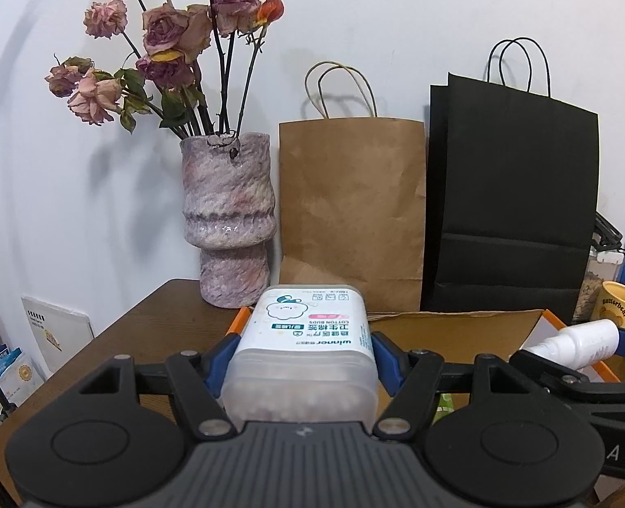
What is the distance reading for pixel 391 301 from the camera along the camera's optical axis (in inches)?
16.27

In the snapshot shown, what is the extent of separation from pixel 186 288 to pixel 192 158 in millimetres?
234

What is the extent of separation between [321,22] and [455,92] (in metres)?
0.24

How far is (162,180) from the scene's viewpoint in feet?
1.67

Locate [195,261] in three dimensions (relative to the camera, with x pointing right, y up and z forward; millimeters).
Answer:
(-219, -13, 544)

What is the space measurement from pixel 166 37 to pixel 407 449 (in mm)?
361

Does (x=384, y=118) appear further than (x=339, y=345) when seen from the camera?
Yes

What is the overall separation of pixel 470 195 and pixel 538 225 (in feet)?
0.37

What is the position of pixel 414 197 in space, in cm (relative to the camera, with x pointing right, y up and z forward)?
(13.8, 7.6, 39.2)

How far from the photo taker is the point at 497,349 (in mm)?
287

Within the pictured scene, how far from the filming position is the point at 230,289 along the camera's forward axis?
420 millimetres

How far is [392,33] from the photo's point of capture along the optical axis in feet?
1.23

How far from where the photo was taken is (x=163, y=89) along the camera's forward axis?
0.35 m

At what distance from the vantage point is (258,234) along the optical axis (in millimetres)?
402

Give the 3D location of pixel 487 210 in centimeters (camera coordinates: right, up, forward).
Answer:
(21.7, 5.6, 33.5)

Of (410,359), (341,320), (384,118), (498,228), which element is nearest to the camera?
(410,359)

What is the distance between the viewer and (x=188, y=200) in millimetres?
381

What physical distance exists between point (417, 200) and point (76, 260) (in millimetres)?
771

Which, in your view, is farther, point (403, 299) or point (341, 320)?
point (403, 299)

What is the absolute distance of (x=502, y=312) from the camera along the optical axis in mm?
275

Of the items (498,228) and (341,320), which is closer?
(341,320)

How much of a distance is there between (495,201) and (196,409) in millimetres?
384

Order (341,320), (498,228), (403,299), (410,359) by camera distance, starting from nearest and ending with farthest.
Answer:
(410,359), (341,320), (498,228), (403,299)
